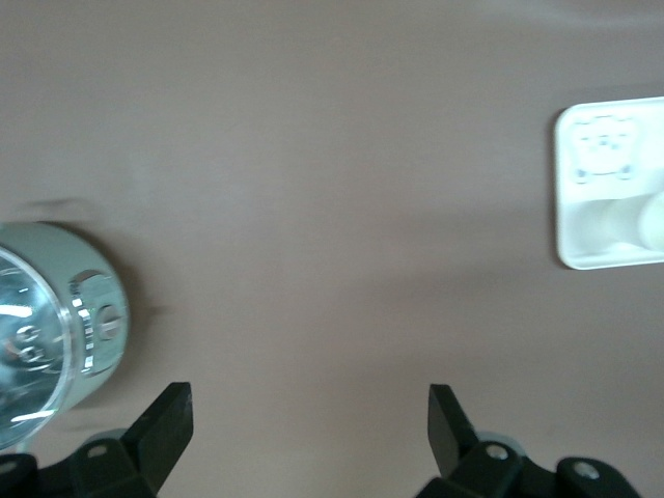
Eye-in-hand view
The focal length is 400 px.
Operator: Depth to the tray, please.
Robot: Around 21.5 inches.
Operator: depth of pixel 500,381
Robot: Around 22.8 inches.
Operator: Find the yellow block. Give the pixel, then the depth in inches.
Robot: Not visible.
